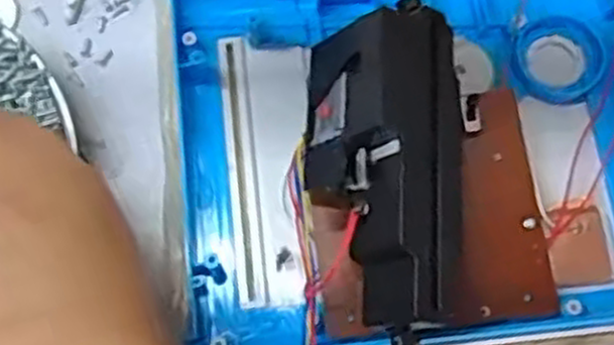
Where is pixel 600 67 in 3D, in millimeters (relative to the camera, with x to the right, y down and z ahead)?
(102, -37, 276)

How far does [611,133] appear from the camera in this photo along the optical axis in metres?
0.264

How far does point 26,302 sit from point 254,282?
92 millimetres

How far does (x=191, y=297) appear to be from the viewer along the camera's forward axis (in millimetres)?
252

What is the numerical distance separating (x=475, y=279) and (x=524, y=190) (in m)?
0.033

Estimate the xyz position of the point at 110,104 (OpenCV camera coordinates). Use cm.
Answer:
(-7.6, -2.6, 30.6)

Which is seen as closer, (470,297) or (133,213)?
(470,297)

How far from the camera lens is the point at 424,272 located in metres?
0.218

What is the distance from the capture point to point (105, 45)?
312 millimetres

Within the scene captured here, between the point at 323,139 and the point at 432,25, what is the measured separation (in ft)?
0.160

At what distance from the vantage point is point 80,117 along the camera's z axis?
30.4 centimetres

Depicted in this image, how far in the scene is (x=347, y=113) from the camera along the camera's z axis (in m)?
0.239

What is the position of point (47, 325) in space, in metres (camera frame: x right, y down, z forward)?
(-0.057, 0.033, 0.176)

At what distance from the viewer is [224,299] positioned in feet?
0.830

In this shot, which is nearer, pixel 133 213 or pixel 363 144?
pixel 363 144

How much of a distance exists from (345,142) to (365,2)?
0.231 feet

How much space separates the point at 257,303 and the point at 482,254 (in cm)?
7.3

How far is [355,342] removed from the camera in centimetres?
24.0

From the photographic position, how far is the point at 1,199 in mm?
185

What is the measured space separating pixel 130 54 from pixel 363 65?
0.377 ft
